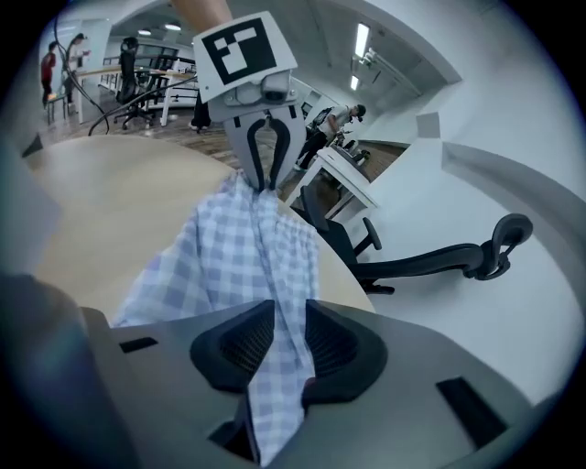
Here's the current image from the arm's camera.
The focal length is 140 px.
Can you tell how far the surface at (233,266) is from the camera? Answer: About 138mm.
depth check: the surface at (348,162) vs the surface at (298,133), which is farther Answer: The surface at (348,162).
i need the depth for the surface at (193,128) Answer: About 1565mm.
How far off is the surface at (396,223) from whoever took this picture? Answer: About 876mm.
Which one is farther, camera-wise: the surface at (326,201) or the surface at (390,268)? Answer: The surface at (326,201).
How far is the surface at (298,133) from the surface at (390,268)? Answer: About 348mm.
